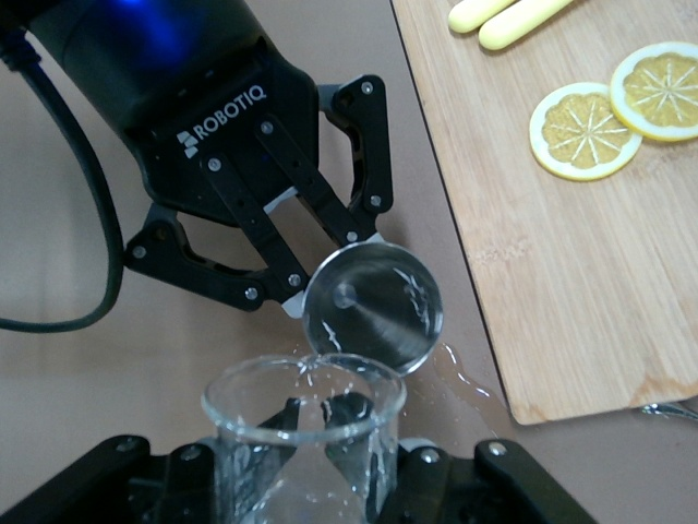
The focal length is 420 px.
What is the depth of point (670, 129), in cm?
22.0
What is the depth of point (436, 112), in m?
0.271
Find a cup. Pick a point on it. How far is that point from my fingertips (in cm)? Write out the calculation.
Where the fingertips would meet: pixel (323, 417), depth ≈ 16.4 cm
Cup: pixel (307, 447), depth ≈ 10.0 cm
Ahead = object depth - fingertip depth = 10.0 - 16.4 = -6.4 cm
Right of the fingertips ≈ 0.0 cm
Down from the fingertips ≈ -1.6 cm
Distance = √(ahead² + right² + down²) = √((-6.4)² + 0.0² + (-1.6)²) = 6.6 cm
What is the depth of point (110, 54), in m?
0.133
